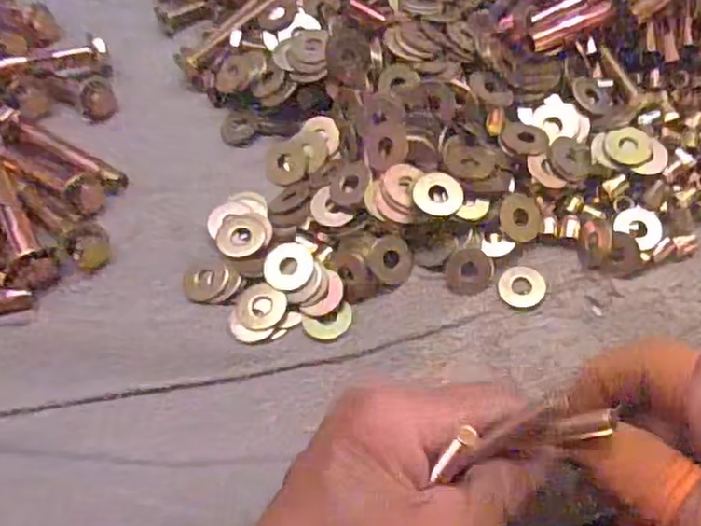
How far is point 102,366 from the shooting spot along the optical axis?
0.288 m

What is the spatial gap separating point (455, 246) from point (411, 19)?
0.350 ft

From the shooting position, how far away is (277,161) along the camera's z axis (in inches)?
12.75

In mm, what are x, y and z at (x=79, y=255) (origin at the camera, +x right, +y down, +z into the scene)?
(-115, -3, 312)

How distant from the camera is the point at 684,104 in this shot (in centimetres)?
29.1

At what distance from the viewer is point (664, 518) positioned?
7.12 inches

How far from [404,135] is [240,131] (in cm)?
9.1

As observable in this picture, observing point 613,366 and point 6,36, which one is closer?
point 613,366

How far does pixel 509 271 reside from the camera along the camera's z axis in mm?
280

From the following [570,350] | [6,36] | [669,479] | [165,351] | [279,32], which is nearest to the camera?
[669,479]

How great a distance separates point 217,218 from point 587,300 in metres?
0.169

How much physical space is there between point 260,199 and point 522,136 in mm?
123

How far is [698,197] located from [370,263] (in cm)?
15.0

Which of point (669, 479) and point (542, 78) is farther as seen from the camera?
point (542, 78)

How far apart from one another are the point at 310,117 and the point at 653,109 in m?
0.162

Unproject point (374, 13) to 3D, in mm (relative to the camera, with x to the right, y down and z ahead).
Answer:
(13, -117, 313)

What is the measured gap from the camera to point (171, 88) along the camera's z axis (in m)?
0.357

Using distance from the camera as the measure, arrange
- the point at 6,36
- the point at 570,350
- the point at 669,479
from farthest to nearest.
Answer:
1. the point at 6,36
2. the point at 570,350
3. the point at 669,479

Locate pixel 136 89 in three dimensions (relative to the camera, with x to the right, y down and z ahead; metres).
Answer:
(-0.105, -0.088, 0.359)

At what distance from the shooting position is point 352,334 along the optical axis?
0.923ft

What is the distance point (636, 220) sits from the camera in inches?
10.73

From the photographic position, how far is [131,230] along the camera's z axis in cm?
31.9
